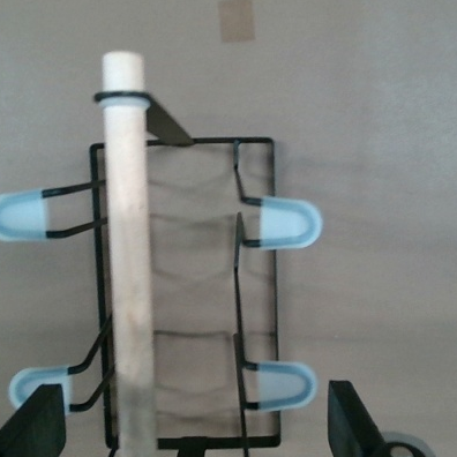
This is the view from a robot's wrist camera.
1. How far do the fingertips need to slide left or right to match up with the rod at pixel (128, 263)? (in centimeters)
Left 2.4 cm.
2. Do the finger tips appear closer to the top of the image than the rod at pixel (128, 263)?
No.
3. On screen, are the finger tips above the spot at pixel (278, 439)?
Yes.
